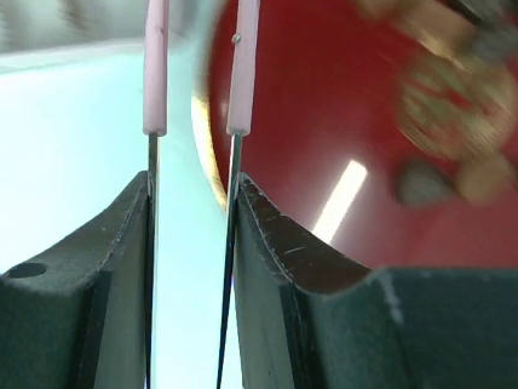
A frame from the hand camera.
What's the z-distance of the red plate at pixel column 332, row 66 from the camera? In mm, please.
287

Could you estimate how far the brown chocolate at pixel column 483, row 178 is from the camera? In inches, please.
10.5

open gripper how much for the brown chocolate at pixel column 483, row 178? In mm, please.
33

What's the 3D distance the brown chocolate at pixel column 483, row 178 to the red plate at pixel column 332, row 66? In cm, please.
10.6

